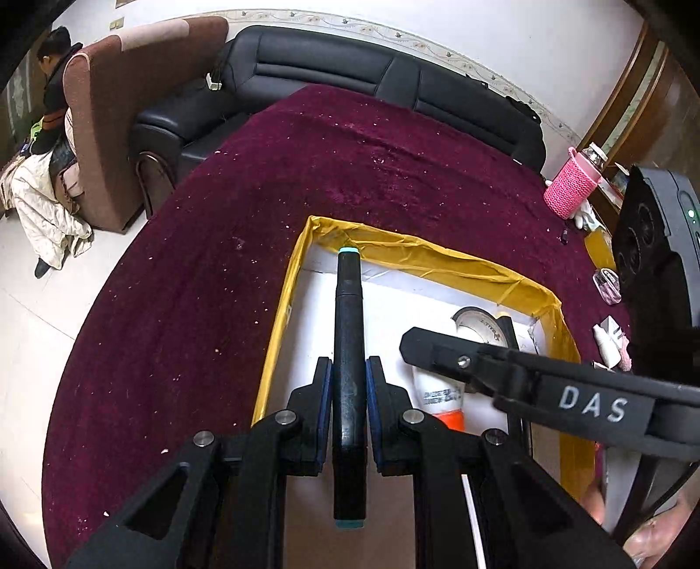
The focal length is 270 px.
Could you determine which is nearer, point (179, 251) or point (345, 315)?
point (345, 315)

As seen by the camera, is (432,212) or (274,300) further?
(432,212)

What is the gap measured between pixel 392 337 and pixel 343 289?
0.155ft

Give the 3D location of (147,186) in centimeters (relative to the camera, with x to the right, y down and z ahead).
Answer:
(-91.4, -48.9, 88.8)

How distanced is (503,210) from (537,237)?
7.0cm

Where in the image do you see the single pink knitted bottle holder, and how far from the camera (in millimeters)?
[569, 188], 369 millimeters

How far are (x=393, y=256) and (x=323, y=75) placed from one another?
1286mm

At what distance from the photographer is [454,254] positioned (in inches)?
6.65

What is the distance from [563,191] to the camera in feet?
1.256

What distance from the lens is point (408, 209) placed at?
0.826ft

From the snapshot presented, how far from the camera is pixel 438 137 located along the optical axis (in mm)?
412

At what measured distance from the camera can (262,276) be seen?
0.165 meters

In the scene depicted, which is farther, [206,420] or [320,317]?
[320,317]

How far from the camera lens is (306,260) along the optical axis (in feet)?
0.545

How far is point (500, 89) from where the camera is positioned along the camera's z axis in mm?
1043

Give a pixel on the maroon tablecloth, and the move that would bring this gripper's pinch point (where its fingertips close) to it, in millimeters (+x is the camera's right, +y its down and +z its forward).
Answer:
(306, 184), offset (-38, -134, 96)

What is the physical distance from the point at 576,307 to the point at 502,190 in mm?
219

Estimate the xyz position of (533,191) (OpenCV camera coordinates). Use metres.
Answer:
(0.380, -0.211, 0.429)

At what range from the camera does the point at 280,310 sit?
0.113 metres
